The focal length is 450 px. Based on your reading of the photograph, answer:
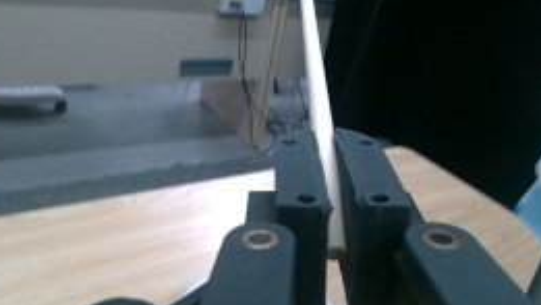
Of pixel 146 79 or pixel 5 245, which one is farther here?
pixel 146 79

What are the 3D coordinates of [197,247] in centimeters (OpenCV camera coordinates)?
(-7.6, 10.0, 47.8)

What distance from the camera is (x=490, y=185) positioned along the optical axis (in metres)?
1.445

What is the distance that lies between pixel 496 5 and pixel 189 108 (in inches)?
57.32

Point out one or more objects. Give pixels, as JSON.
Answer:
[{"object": "chopstick", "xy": [314, 50]}]

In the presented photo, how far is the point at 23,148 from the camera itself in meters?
1.693

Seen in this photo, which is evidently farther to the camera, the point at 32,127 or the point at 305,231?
the point at 32,127

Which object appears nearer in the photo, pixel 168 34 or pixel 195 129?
pixel 168 34

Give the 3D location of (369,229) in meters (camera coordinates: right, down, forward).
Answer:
(0.017, 0.013, 0.079)

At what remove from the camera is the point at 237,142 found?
80.40 inches

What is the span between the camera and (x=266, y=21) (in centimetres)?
172.5

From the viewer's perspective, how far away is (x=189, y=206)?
1.777 ft

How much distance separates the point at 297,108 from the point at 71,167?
118.8cm

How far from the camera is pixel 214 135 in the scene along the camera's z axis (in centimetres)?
206.2

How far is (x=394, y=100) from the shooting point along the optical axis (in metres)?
1.753

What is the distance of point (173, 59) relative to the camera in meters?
1.619

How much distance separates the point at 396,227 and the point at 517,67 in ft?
4.805

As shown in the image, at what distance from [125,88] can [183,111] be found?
36.6cm
